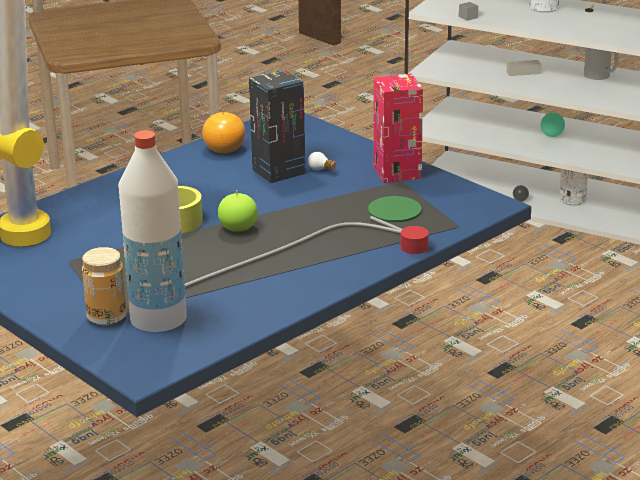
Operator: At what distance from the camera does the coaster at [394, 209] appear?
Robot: 267cm.
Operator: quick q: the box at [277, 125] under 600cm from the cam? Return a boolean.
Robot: True
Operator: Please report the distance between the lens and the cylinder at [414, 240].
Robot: 253cm.
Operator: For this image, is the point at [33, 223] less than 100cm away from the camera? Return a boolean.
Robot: False
